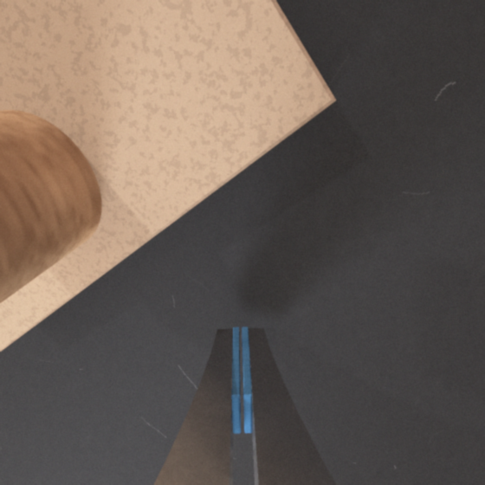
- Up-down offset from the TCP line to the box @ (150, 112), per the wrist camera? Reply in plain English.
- Nudge it 3.4in up.
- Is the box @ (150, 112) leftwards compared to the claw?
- Yep
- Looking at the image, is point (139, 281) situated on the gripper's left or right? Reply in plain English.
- Easy: left.
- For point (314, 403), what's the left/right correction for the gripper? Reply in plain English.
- Should be 1.4in to the right.
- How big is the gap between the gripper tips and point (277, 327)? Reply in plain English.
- roughly 0.7in
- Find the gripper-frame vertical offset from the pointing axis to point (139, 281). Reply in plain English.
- Shift 0.7in up to line up.
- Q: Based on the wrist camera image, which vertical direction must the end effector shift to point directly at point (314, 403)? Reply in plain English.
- Move down in the image.
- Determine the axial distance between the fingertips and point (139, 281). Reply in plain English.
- Around 0.7in forward.
